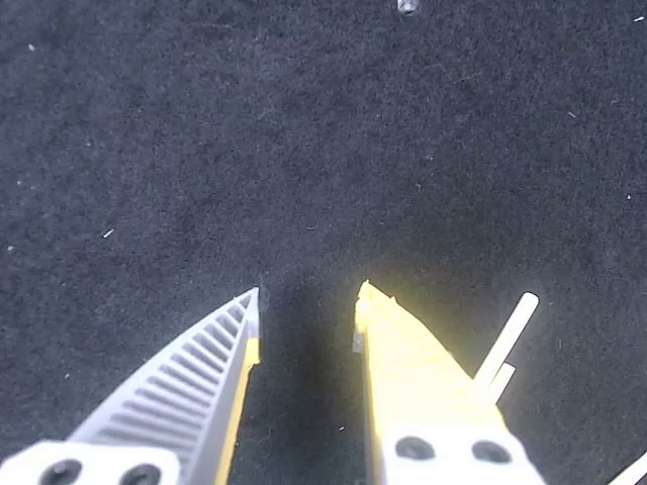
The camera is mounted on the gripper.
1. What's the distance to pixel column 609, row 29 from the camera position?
About 16.6 centimetres.
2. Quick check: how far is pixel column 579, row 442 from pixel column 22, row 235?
About 20.3 centimetres.
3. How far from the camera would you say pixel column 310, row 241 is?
About 14.7 centimetres.
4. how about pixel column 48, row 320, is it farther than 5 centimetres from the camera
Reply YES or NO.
YES.
